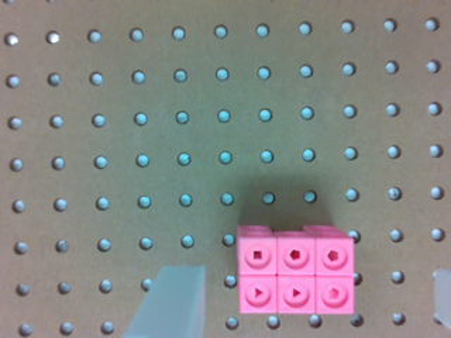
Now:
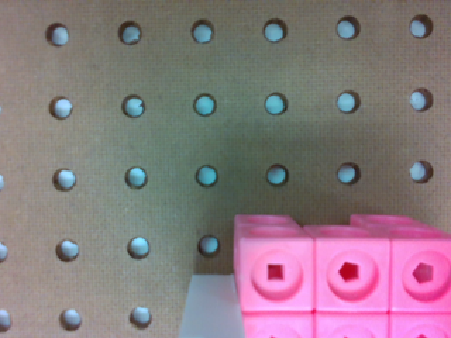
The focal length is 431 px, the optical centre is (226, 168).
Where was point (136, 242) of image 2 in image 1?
[185, 238]
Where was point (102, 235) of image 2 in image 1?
[166, 235]
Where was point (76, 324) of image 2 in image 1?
[151, 288]
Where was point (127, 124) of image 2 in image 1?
[180, 169]
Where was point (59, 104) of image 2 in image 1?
[141, 158]
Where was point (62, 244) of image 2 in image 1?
[142, 240]
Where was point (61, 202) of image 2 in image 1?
[142, 215]
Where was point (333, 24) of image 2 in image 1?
[298, 111]
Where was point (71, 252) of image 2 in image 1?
[147, 244]
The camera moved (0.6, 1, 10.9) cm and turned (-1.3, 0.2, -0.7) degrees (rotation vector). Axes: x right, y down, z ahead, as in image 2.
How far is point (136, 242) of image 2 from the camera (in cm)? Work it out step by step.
Same point in image 1: (185, 238)
Lens distortion: small
Without the rotation = (185, 238) rotated by (1.3, -0.2, 0.7) degrees = (183, 228)
Shift in x = 183 − 136 = 47 px
Pixels from centre = 183 − 226 = -43 px
Depth = (focal length × move right − pixels from centre × move ahead) / shift = (431 × 0.6 − (-43) × 10.9) / 47 = (258.6 − (-468.7)) / 47 = 727.3 / 47 = 15.5 cm
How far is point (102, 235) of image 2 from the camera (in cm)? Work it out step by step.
Same point in image 1: (166, 235)
Lens distortion: small
Without the rotation = (166, 235) rotated by (1.3, -0.2, 0.7) degrees = (164, 224)
Shift in x = 164 − 102 = 62 px
Pixels from centre = 164 − 226 = -62 px
Depth = (focal length × move right − pixels from centre × move ahead) / shift = (431 × 0.6 − (-62) × 10.9) / 62 = (258.6 − (-675.8)) / 62 = 934.4 / 62 = 15.1 cm
